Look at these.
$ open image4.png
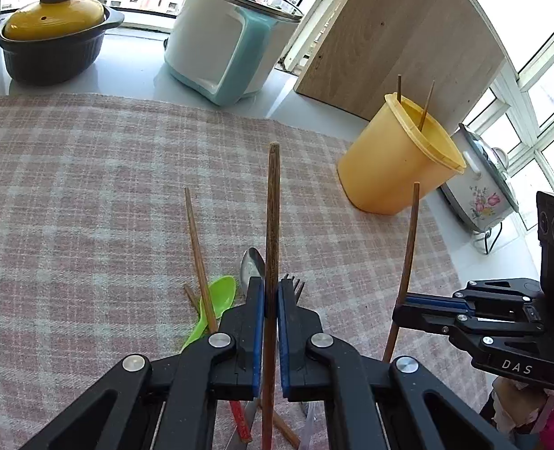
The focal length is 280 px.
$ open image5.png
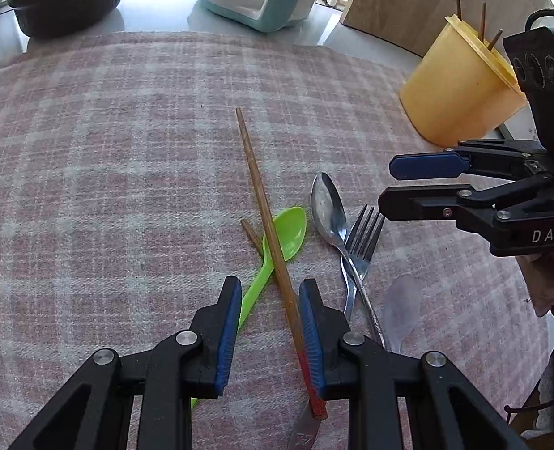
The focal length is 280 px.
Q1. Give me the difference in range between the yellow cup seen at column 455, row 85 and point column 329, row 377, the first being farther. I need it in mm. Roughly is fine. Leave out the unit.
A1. 151

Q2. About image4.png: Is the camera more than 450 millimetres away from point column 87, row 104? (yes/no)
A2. No.

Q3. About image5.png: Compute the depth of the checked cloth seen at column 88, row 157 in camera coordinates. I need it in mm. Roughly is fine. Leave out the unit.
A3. 157

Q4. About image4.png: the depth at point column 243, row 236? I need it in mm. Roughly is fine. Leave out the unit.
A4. 262

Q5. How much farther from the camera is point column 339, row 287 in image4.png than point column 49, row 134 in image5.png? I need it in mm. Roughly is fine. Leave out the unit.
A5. 138

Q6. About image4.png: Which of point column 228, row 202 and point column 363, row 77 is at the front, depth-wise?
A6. point column 228, row 202

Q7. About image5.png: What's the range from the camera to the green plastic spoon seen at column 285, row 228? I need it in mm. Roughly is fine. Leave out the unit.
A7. 178

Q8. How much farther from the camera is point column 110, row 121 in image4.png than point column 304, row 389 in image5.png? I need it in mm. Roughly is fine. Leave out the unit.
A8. 99

